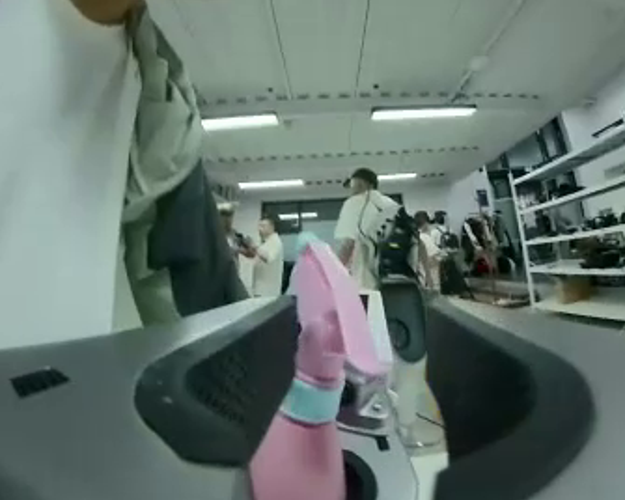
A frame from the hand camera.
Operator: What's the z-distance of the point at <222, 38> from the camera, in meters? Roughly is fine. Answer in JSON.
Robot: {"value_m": 1.84}
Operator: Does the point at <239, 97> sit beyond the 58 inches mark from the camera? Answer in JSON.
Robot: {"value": true}
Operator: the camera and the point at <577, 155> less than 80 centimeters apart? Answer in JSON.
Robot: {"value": false}
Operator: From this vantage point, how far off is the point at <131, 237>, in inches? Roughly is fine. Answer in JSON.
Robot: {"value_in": 11}
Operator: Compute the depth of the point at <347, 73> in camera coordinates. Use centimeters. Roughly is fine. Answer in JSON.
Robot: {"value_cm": 231}
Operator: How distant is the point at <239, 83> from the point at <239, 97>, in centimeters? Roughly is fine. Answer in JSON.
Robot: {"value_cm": 28}
